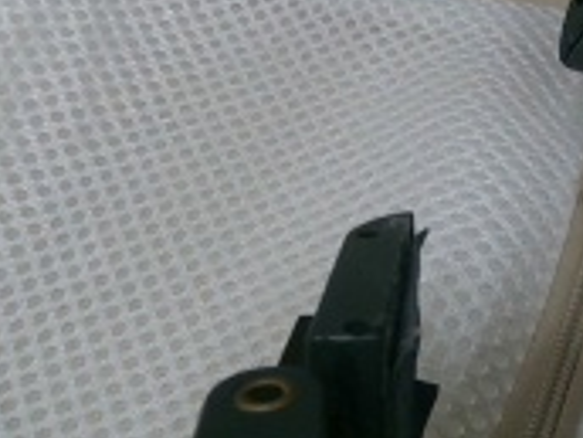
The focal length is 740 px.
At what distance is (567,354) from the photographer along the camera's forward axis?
0.13 metres

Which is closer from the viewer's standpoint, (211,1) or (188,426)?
(188,426)

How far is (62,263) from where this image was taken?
0.499ft

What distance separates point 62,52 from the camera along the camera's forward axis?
0.17m

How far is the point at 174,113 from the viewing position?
16.6 centimetres

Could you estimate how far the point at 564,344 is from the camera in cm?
12.7

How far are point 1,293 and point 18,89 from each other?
4.5 centimetres

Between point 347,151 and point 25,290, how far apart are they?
0.07 m

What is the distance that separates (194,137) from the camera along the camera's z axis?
16.3 centimetres

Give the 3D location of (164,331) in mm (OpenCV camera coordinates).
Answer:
(-22, 20, 141)

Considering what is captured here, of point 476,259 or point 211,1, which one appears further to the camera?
point 211,1

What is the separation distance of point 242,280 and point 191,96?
4.6 cm

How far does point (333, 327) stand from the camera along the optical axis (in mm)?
74

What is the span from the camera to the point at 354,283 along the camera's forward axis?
0.265 ft

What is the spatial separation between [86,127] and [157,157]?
0.055 feet

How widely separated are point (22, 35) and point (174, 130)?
0.133 ft

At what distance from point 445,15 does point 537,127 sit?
0.04m

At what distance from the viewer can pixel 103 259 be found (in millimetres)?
151

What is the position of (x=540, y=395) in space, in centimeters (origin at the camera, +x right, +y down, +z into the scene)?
(4.3, 3.1, 12.4)

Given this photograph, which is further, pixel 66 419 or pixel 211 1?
pixel 211 1

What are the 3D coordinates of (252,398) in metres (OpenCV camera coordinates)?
(-0.003, 0.017, 0.072)
